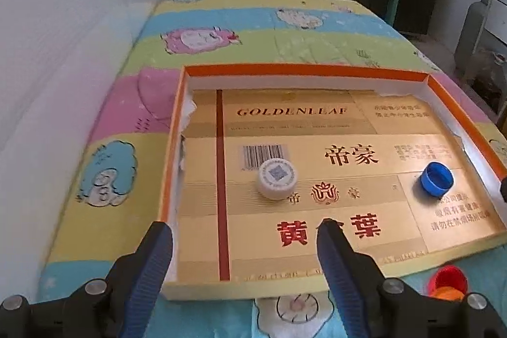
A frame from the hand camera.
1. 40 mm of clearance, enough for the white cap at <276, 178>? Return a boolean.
True
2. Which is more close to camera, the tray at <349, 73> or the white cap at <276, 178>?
The white cap.
